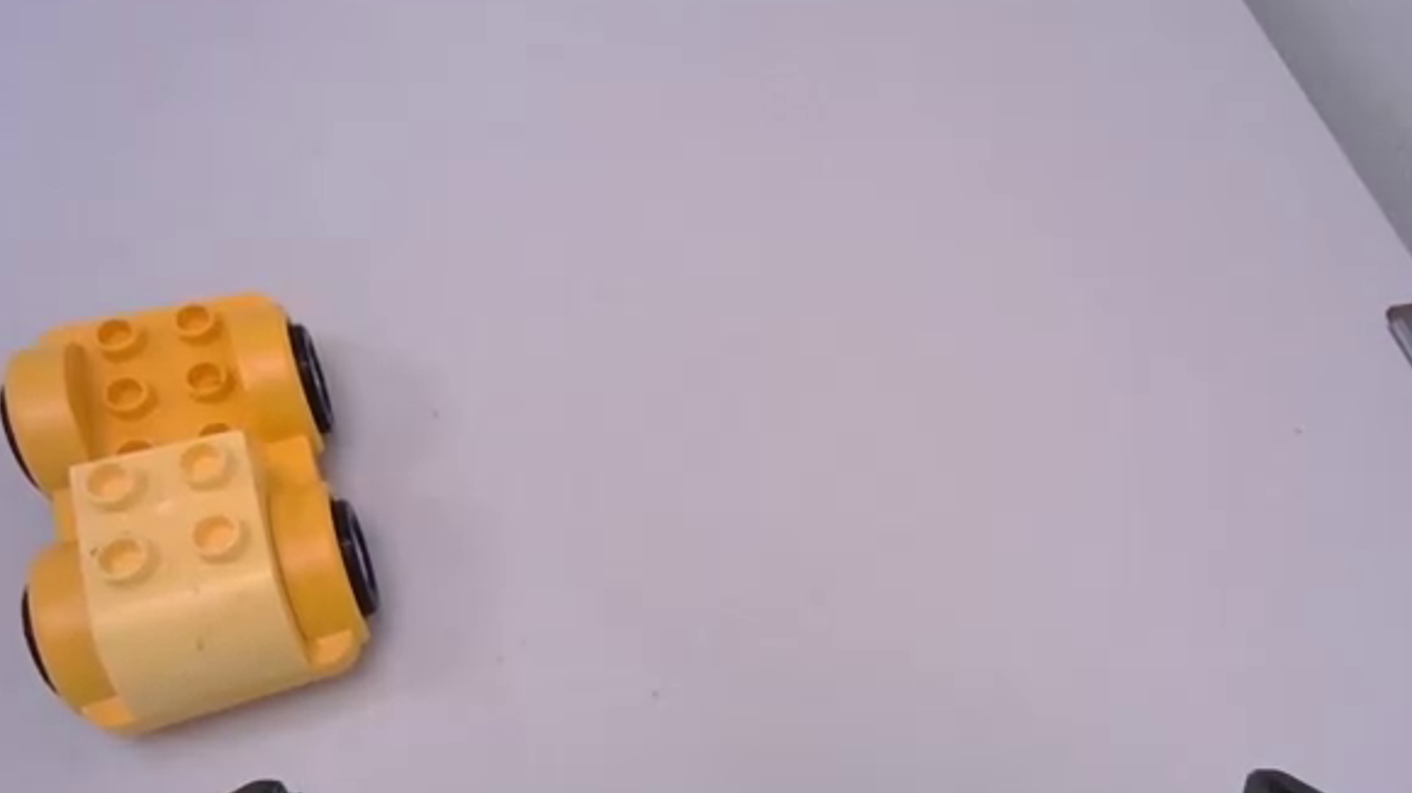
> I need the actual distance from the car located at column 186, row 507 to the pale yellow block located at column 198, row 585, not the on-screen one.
approximately 0.016m
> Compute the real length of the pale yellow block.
approximately 0.052m
